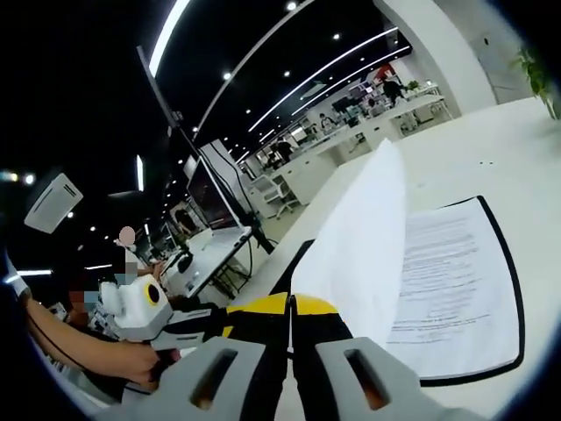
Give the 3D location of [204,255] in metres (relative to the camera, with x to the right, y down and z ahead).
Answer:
(-0.293, 0.144, 0.595)

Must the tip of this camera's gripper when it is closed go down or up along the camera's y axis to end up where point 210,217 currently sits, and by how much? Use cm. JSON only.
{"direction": "up", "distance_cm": 5.3}

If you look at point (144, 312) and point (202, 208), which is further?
point (202, 208)

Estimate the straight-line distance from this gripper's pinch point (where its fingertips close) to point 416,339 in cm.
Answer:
16.4

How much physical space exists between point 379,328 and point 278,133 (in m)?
5.940

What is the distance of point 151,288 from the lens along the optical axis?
161 millimetres

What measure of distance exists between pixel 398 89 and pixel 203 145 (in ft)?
16.492

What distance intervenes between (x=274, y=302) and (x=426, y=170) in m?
0.556

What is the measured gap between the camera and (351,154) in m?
3.566

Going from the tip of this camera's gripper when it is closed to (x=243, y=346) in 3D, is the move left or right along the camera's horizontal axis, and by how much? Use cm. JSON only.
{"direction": "left", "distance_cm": 2.0}

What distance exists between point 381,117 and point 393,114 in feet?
0.994

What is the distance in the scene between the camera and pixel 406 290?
204 millimetres

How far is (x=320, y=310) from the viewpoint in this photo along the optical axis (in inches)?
3.60

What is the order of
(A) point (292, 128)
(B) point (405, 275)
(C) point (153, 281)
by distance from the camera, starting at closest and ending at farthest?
1. (C) point (153, 281)
2. (B) point (405, 275)
3. (A) point (292, 128)

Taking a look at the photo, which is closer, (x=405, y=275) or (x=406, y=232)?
(x=405, y=275)

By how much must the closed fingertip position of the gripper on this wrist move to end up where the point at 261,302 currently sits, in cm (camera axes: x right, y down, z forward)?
(-1.9, -1.2, -2.9)

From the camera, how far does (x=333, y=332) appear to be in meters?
0.066

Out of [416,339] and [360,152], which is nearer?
[416,339]

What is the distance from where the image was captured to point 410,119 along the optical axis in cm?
315.9

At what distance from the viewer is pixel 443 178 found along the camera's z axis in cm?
34.1

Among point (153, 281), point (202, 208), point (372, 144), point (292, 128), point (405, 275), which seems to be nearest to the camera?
point (153, 281)

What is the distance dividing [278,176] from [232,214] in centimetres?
281.2

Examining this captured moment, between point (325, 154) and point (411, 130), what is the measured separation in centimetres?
255.7

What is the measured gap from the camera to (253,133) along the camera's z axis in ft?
17.579

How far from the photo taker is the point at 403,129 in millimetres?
3279

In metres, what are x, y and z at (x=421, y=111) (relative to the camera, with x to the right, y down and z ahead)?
(3.128, -2.419, 3.002)

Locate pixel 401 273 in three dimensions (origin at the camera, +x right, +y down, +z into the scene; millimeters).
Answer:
(172, 88, 232)
